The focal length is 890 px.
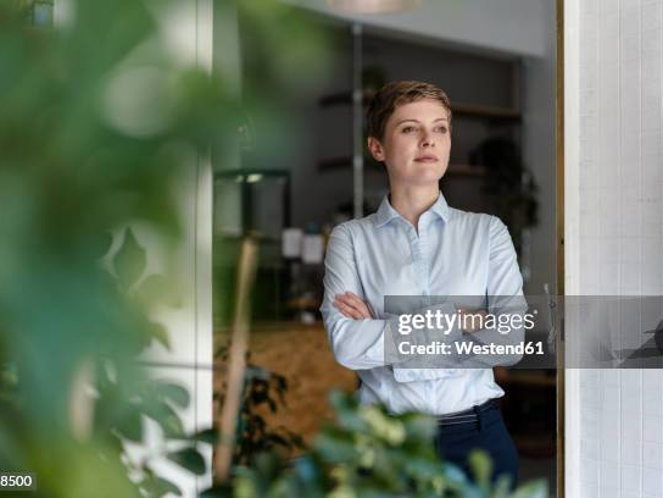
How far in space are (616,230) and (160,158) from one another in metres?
2.98

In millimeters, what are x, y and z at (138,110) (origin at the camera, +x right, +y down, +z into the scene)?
(-63, -45, 290)

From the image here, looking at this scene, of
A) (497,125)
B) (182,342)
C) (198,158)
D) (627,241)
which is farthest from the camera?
(497,125)

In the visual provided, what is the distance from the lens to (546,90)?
10.9ft

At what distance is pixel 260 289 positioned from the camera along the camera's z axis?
7.46 ft

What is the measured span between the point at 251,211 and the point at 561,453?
60.9 inches

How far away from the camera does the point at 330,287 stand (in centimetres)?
247

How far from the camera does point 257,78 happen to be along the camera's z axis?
12.5 inches

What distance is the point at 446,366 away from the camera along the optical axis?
2.53 metres

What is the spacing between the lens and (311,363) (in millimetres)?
2460

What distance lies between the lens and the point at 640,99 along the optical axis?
9.89 feet

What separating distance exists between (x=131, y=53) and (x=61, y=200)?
0.05 meters

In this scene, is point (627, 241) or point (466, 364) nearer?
point (466, 364)

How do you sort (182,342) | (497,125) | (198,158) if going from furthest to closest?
(497,125) → (182,342) → (198,158)

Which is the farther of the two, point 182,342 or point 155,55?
point 182,342

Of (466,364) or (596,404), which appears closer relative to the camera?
(466,364)

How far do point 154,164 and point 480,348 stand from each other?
2417mm

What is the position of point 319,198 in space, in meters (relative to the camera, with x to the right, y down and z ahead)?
(-0.04, -0.19, 3.29)

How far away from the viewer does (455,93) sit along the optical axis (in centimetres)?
335

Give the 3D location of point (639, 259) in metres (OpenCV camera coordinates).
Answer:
(1.04, 0.04, 3.01)

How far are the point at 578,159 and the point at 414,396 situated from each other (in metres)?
1.23

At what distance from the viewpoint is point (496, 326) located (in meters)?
2.68

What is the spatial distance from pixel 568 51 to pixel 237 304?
239cm
